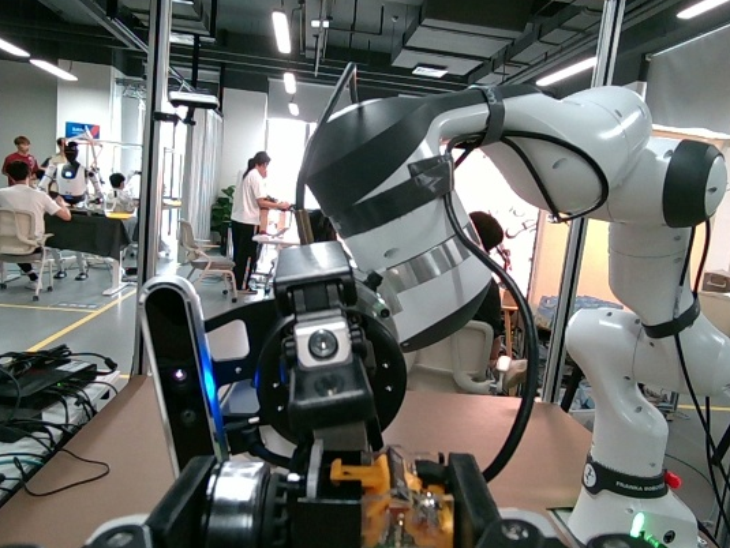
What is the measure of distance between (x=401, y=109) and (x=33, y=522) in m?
0.822

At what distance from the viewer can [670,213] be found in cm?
57.8

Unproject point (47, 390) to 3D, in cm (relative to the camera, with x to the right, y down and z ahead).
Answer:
(-68.9, 25.3, 113.9)

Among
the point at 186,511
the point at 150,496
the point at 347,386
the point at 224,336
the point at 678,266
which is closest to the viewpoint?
the point at 186,511

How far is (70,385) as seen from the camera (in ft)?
3.968

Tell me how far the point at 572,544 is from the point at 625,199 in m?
0.606

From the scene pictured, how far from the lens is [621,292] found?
2.402 feet

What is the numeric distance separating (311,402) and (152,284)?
0.099 meters

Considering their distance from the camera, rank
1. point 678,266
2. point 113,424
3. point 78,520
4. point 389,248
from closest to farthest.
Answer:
point 389,248, point 678,266, point 78,520, point 113,424

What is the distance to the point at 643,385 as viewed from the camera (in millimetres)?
799

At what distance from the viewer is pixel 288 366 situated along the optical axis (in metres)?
0.196

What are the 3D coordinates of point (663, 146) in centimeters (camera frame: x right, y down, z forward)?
(32.5, -13.9, 57.0)

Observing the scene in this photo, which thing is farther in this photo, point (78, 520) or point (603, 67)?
point (603, 67)

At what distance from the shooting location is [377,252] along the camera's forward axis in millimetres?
413

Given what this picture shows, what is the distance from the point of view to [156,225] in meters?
1.336

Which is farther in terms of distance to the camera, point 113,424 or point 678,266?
point 113,424

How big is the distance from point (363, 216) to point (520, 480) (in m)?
0.871

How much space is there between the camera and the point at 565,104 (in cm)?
51.8

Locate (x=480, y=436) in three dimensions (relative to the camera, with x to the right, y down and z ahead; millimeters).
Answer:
(281, 395, 1276)

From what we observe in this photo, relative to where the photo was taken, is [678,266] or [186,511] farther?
[678,266]

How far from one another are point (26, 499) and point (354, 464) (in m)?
0.944

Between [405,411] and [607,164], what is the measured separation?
99.8 centimetres

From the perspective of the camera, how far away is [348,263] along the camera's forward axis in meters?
0.232
